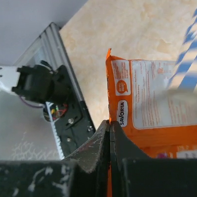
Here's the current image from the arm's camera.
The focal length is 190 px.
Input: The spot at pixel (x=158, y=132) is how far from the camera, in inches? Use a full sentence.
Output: The distance between the lens and the spot at pixel (x=158, y=132) is 6.3 in.
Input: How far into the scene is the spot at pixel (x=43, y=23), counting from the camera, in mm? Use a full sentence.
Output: Along the camera's viewing axis, the spot at pixel (x=43, y=23) is 715 mm out.
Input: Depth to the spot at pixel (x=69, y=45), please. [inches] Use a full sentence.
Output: The spot at pixel (x=69, y=45) appears at a camera distance of 24.6 in.
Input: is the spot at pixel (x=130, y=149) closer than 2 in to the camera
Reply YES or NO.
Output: NO
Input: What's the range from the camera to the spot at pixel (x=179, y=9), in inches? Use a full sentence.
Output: Measured from the camera, the spot at pixel (x=179, y=9) is 16.1 in away.
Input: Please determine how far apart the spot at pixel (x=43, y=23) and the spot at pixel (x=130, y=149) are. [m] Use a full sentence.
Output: The segment joining the spot at pixel (x=43, y=23) and the spot at pixel (x=130, y=149) has a length of 0.727 m.
